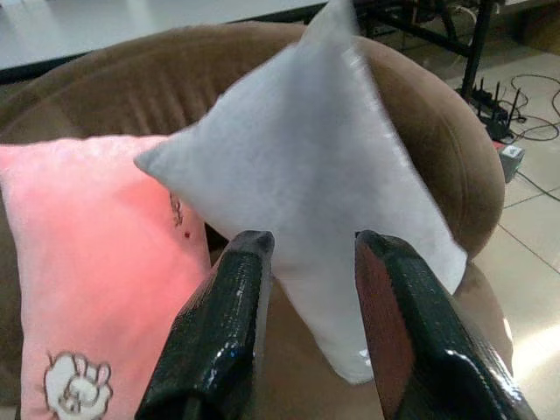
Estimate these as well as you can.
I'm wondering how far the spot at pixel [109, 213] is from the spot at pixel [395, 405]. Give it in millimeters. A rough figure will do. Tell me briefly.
Looks like 446 mm.
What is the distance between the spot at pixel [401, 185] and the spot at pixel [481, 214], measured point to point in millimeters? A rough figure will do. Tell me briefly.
My estimate is 248 mm.
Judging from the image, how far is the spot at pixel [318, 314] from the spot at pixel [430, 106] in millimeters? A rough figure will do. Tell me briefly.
roughly 364 mm
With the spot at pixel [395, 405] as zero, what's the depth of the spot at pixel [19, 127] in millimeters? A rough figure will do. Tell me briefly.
The spot at pixel [19, 127] sits 468 mm further back.
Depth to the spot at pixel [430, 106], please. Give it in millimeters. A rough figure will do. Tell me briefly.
Somewhere near 555 mm.
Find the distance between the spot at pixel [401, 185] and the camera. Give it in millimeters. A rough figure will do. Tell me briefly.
Maybe 382 mm.
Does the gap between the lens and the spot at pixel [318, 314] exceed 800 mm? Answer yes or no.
No.
